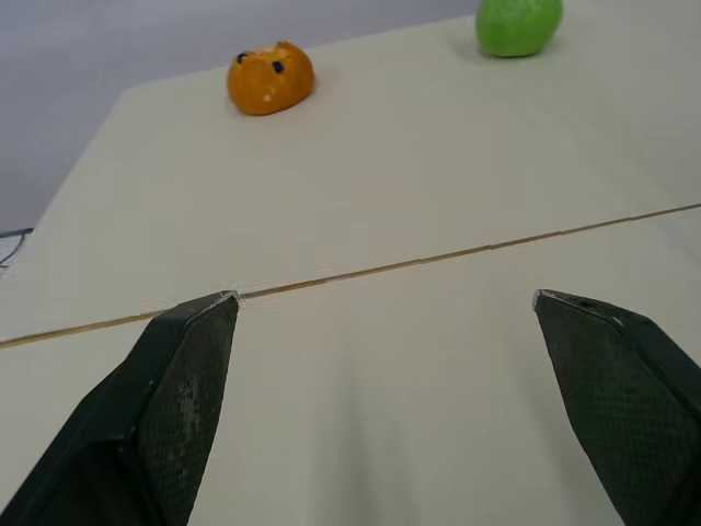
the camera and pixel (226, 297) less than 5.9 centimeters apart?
no

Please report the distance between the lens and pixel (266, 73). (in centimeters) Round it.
38 centimeters

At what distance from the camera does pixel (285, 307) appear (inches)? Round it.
9 inches

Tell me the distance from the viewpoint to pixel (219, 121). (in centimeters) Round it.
41 centimeters

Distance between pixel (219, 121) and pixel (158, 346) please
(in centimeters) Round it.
38 centimeters

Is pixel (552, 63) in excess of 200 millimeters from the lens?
yes

